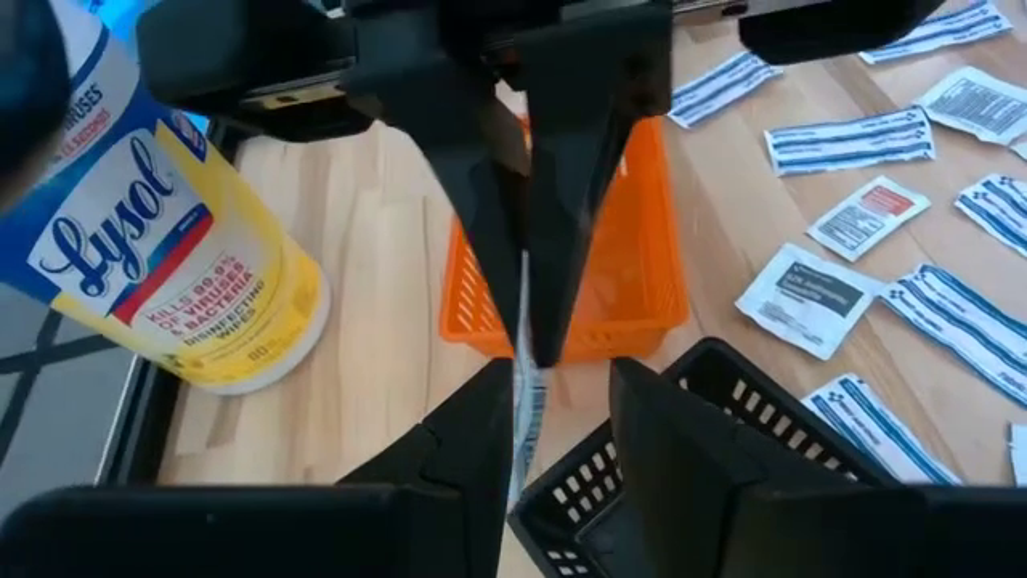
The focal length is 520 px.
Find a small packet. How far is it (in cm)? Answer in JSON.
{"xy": [807, 297], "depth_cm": 27.1}
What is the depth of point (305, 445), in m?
0.296
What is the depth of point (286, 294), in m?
0.298
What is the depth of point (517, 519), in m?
0.194
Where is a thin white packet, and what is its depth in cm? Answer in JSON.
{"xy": [974, 103], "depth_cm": 31.3}
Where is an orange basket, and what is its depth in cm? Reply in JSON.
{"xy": [633, 304], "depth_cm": 29.4}
